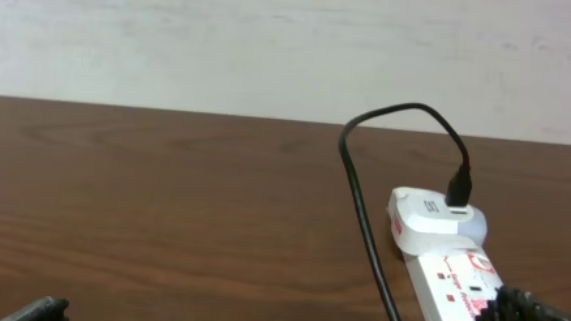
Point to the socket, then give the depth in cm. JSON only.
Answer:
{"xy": [455, 299], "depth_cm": 30.2}

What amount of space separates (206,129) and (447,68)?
0.34 m

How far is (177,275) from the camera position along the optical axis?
0.33 metres

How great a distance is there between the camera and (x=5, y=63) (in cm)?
58.4

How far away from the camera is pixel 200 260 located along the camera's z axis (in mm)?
346

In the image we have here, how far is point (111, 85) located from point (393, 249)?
45.0 cm

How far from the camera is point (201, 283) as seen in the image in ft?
1.06

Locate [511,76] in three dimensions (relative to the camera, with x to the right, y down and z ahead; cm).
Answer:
(31.1, -11.5, 60.0)

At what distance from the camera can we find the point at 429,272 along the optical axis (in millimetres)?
326

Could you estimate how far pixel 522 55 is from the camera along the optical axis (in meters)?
0.59

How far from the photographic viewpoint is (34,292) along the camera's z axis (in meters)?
0.30

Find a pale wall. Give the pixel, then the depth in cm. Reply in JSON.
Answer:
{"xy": [245, 25], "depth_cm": 56.8}

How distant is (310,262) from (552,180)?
1.142ft

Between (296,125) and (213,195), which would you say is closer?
(213,195)

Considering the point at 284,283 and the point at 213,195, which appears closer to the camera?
the point at 284,283

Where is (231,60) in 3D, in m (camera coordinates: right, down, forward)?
(-0.075, -0.137, 0.589)

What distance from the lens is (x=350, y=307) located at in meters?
0.32

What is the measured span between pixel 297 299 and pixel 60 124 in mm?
412

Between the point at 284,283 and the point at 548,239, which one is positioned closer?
the point at 284,283

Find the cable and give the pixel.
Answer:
(374, 253)
